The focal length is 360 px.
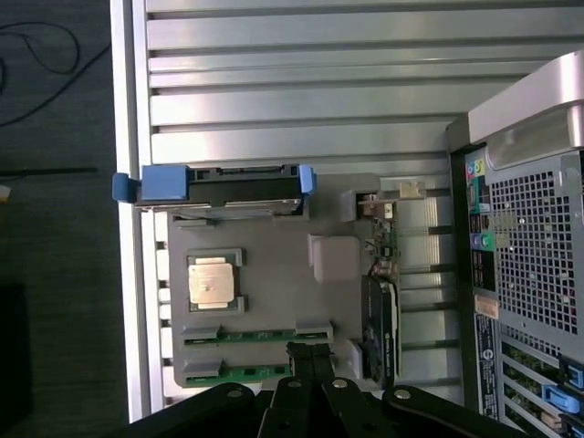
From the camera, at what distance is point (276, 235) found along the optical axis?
1.191ft

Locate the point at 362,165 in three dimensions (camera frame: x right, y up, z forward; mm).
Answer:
(74, 60, 374)

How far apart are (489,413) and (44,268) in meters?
1.334

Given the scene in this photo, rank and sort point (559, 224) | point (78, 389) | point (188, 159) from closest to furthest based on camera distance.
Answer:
point (559, 224), point (188, 159), point (78, 389)

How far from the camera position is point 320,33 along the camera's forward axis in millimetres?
377

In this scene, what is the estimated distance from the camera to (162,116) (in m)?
0.371

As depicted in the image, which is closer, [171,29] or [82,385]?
[171,29]

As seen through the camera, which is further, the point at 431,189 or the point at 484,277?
the point at 431,189

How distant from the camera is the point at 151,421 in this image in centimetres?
8.4

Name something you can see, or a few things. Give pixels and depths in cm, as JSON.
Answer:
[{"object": "ram", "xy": [257, 337], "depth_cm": 34.6}, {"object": "grey tray", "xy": [275, 306], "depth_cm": 36.0}]

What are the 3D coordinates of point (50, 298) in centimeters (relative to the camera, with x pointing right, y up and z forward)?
(-81.0, -25.4, 119.6)

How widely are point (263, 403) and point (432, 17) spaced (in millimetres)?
418

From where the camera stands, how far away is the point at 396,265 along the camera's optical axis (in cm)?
28.9

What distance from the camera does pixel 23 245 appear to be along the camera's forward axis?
3.947ft

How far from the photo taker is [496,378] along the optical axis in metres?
0.358

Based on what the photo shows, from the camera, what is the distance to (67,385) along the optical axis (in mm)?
1186

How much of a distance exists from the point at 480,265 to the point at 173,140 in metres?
0.329

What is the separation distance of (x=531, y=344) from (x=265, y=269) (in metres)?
0.238
